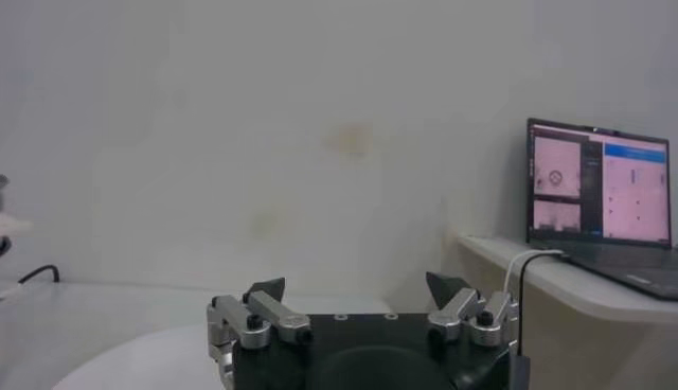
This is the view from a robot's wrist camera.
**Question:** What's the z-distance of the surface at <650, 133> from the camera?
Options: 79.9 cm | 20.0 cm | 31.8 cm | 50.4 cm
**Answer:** 79.9 cm

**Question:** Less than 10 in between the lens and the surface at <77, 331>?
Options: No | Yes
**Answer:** No

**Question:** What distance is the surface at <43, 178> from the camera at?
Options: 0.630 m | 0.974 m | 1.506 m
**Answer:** 0.630 m

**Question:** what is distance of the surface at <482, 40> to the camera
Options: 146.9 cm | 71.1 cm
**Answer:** 71.1 cm

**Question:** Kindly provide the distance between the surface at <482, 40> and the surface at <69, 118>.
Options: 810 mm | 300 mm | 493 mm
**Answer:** 810 mm

